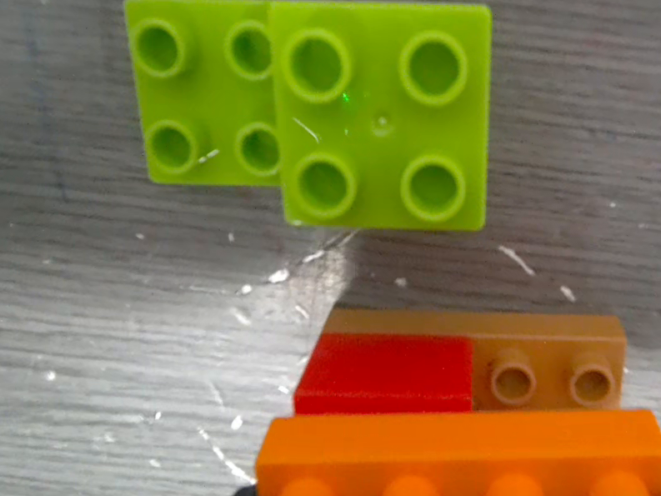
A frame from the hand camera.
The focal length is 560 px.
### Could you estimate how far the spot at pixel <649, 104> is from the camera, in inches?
3.6 inches

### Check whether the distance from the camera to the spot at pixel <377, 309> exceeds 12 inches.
no

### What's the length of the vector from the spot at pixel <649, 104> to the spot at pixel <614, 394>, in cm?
5.4 centimetres

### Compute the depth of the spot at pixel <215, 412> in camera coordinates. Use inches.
5.7 inches

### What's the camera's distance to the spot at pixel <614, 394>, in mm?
104 millimetres

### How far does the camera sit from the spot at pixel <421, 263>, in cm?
11.7 centimetres

